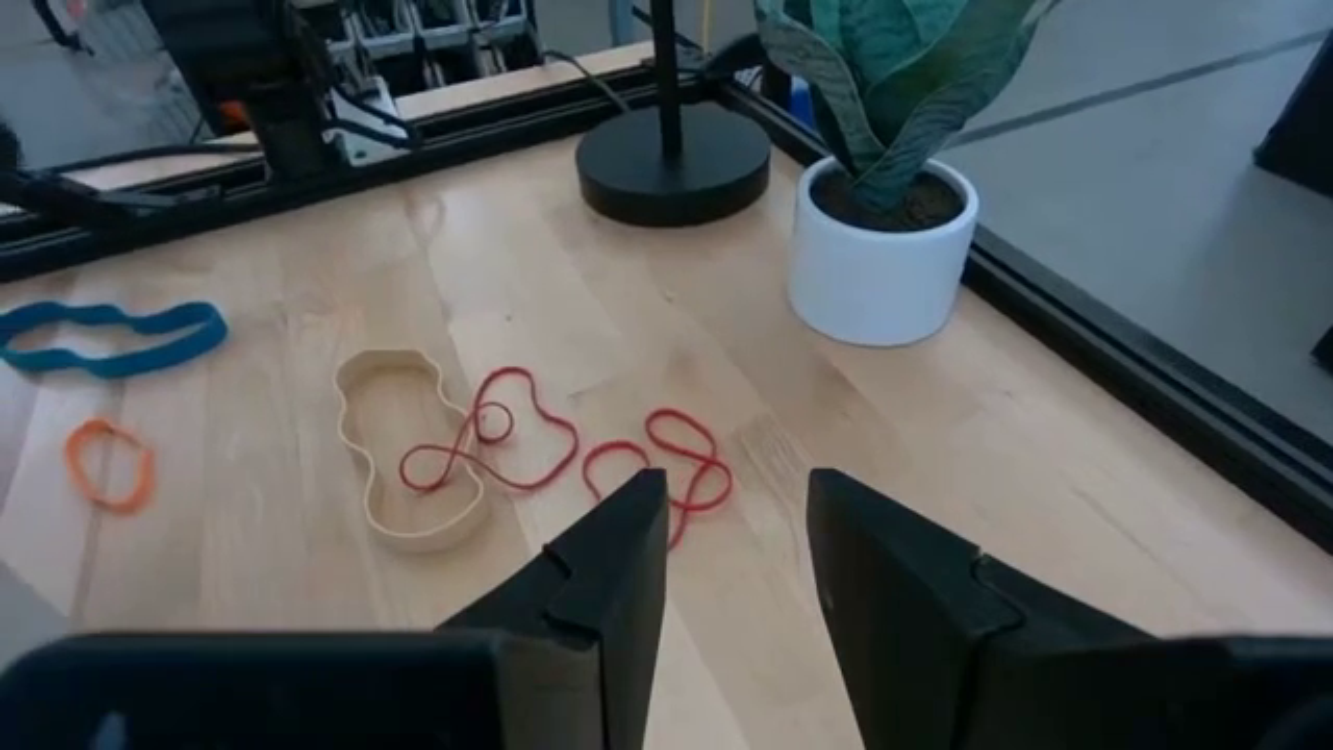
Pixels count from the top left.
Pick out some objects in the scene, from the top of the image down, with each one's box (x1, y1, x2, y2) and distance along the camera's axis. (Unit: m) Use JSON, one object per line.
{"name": "green leafy plant", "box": [756, 0, 1060, 213], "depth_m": 0.301}
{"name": "black round stand", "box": [575, 104, 771, 227], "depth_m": 0.492}
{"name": "white plant pot", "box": [787, 158, 979, 346], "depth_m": 0.361}
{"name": "beige rubber band", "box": [335, 350, 489, 552], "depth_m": 0.394}
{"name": "orange rubber band", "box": [65, 419, 154, 515], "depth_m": 0.370}

